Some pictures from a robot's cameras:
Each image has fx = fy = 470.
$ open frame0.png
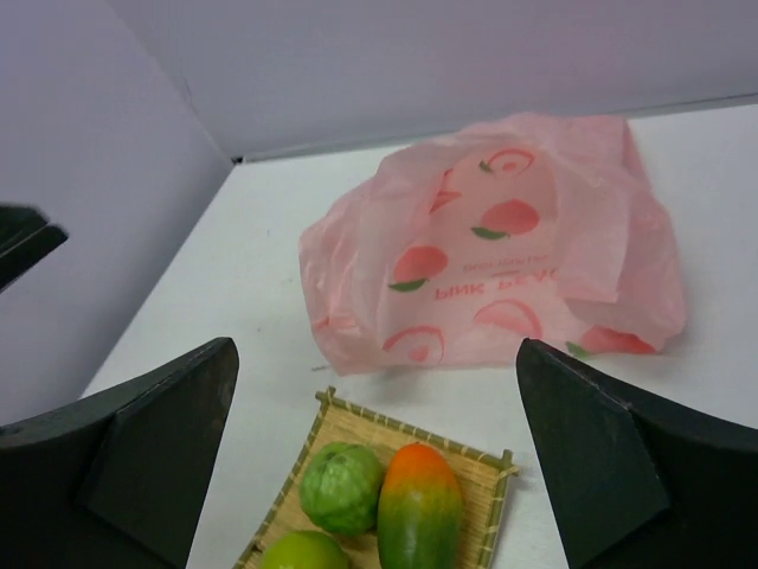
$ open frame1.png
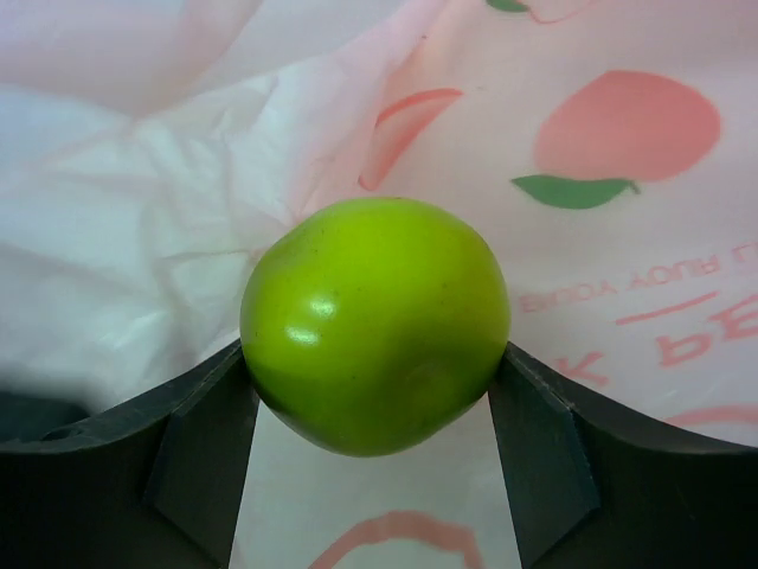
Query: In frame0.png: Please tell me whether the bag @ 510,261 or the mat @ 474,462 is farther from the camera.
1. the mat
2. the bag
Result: 2
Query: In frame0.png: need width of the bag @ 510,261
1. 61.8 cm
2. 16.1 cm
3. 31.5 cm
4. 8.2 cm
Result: 3
